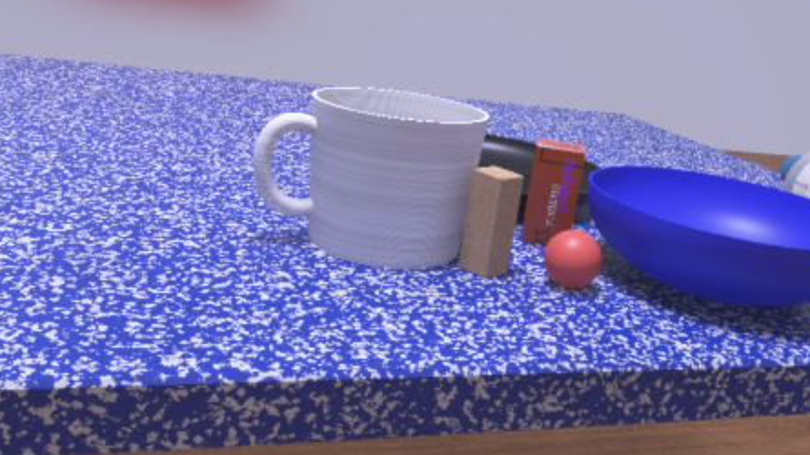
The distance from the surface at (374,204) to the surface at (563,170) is 13.0 cm.
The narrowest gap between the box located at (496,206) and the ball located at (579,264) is 1.8 cm.
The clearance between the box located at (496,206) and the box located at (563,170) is 5.4 cm.
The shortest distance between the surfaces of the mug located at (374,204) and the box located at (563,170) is 4.0 cm.
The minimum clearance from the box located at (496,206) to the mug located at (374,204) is 0.4 cm.
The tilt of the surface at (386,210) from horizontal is 86°.
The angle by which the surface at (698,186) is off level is 81°.
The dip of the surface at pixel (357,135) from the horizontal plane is 86°.
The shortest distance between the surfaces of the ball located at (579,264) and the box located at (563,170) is 4.7 cm.
